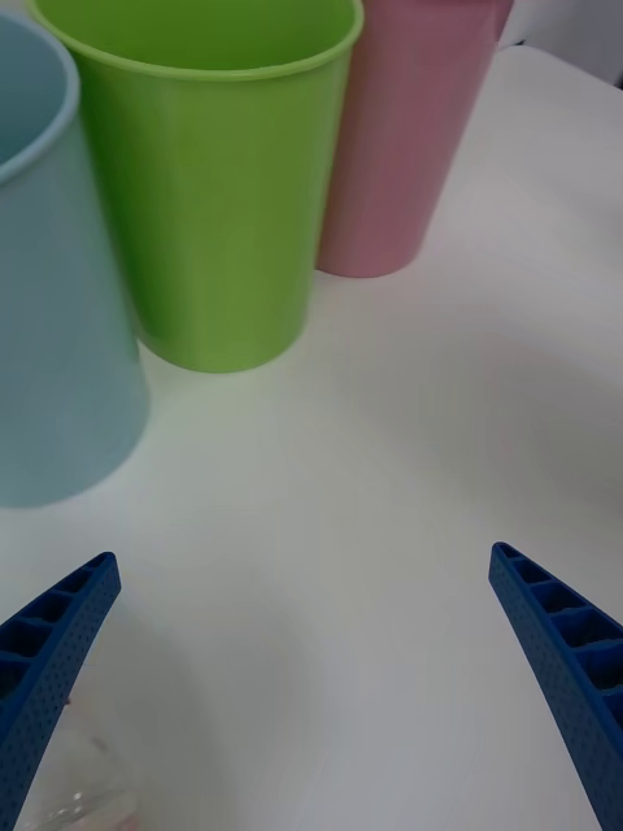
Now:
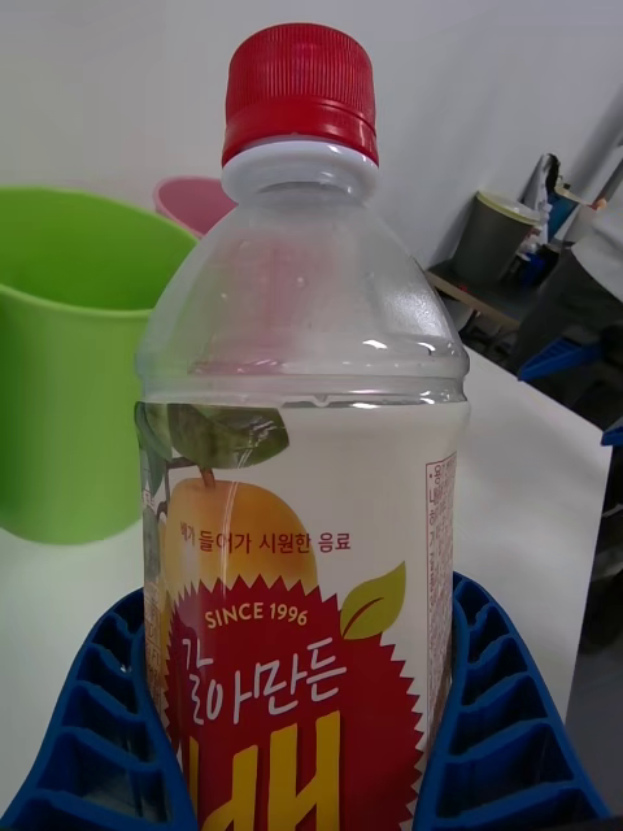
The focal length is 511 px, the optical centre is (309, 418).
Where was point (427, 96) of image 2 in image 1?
out of view
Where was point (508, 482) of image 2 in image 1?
out of view
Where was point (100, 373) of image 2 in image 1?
[222, 165]
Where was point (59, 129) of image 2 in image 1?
out of view
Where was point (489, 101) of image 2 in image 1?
out of view
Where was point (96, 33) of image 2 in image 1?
out of view
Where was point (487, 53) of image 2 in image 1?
out of view
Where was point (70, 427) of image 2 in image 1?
[200, 239]
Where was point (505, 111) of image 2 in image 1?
out of view
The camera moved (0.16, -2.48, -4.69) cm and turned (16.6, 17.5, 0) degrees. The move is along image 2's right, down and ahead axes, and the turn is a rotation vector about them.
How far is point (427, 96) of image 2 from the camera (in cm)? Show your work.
Same point in image 1: out of view, so can't triangulate
Depth: about 91.4 cm
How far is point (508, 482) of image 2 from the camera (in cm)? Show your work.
Same point in image 1: out of view, so can't triangulate
Depth: about 63.6 cm
